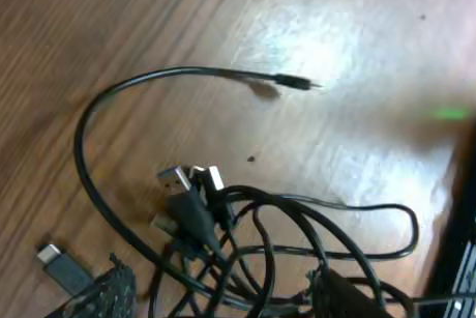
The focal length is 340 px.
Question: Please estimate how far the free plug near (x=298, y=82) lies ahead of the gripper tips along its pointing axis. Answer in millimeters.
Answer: about 149 millimeters

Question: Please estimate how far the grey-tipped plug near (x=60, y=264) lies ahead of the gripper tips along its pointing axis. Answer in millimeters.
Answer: about 50 millimeters

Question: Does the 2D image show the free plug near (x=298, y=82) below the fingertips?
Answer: no

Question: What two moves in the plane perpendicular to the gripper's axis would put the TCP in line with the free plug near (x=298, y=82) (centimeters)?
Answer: right by 4.4 centimeters, then up by 2.5 centimeters

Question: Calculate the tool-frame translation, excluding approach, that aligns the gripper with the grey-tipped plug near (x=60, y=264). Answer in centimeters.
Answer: left by 8.0 centimeters, then down by 3.9 centimeters

